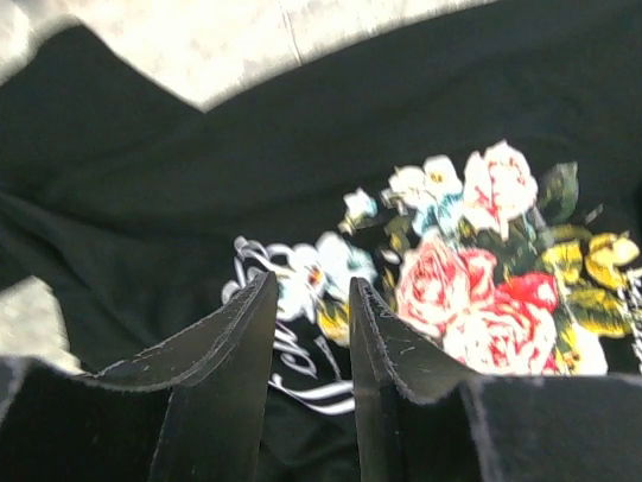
Estimate the distance between the camera and the point at <335, 423>. (in meters)
0.256 metres
Under 0.58 metres from the camera, the point at <425, 289>?
Yes
distance camera the point at <100, 356>
(in meters)
0.268 metres
Find the depth of the point at <255, 20>. (in meters)
0.315 metres
